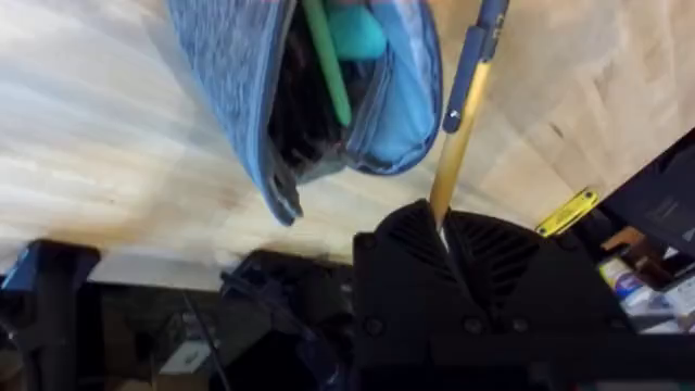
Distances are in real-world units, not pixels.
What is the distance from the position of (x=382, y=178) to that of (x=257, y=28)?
256mm

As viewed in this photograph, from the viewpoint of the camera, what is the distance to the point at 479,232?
0.14m

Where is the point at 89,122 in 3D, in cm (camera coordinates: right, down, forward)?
(-15.2, -4.6, 23.6)

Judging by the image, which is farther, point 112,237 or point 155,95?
point 112,237

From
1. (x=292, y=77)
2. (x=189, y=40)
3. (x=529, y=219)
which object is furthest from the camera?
(x=529, y=219)

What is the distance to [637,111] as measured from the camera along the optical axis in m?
0.54

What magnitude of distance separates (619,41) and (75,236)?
0.53m

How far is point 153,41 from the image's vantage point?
0.22 m

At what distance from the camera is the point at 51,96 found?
8.56 inches

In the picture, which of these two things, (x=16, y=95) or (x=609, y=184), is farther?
(x=609, y=184)

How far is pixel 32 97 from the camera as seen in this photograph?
0.21 meters

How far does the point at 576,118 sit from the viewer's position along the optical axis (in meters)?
0.48

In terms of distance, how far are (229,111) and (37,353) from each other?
0.20m

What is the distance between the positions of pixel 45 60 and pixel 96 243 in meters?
0.14

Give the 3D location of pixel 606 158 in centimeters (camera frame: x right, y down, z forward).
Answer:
(39.4, -6.3, 59.5)

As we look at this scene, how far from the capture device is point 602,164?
1.976 feet

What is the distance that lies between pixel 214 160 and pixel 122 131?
0.06 meters

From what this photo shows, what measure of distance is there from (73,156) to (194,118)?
0.249ft

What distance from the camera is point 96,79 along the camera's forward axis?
8.74 inches

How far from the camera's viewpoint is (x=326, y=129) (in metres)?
0.26

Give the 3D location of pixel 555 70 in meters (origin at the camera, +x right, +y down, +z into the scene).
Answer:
(0.211, -0.130, 0.396)

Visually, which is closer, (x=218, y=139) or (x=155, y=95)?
(x=155, y=95)

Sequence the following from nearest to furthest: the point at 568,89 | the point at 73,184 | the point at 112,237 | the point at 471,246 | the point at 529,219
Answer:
the point at 471,246 < the point at 73,184 < the point at 112,237 < the point at 568,89 < the point at 529,219
